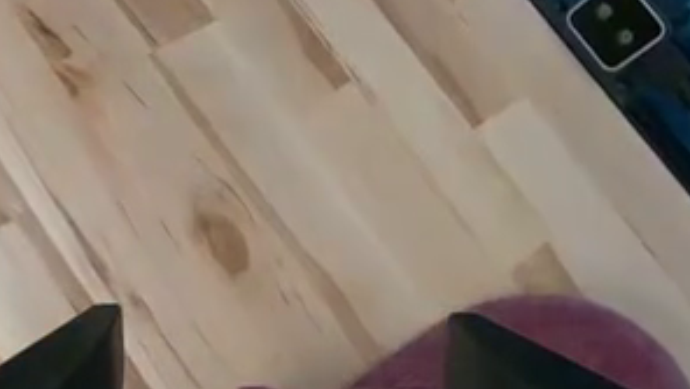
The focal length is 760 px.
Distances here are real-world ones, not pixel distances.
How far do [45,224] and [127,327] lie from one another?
0.192 ft

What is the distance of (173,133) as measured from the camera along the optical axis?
1.183 feet

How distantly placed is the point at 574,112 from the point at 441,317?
16.0cm

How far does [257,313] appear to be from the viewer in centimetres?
34.3

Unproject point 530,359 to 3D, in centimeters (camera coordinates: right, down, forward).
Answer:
(2.1, 1.9, 9.0)

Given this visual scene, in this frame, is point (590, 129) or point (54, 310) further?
point (590, 129)

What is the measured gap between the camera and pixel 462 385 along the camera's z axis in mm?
102

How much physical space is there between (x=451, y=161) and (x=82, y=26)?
203mm

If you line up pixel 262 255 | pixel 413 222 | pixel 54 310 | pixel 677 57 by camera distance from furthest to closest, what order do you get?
pixel 677 57 > pixel 413 222 > pixel 262 255 > pixel 54 310

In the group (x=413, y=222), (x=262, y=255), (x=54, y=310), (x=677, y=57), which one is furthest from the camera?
(x=677, y=57)

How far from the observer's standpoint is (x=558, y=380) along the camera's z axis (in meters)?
0.085

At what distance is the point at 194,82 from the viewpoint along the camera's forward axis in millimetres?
376

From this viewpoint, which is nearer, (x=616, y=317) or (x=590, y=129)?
(x=616, y=317)

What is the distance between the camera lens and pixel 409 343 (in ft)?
1.180

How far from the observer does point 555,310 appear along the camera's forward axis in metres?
0.366

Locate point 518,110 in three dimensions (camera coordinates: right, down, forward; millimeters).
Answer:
(95, -47, 446)

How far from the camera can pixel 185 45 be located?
0.382 metres

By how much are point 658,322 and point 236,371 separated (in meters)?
0.234

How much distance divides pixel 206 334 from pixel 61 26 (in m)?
0.168

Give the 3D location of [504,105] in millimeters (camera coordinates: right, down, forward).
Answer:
(87, -49, 444)

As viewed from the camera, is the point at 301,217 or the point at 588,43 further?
the point at 588,43

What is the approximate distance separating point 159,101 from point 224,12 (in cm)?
6.6

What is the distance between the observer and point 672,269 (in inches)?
17.46
